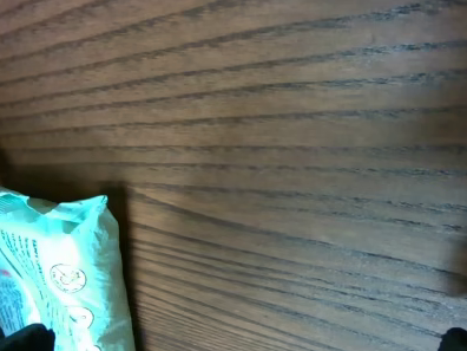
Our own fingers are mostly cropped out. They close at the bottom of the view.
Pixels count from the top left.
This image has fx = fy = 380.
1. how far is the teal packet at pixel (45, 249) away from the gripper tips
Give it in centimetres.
About 8.4 centimetres
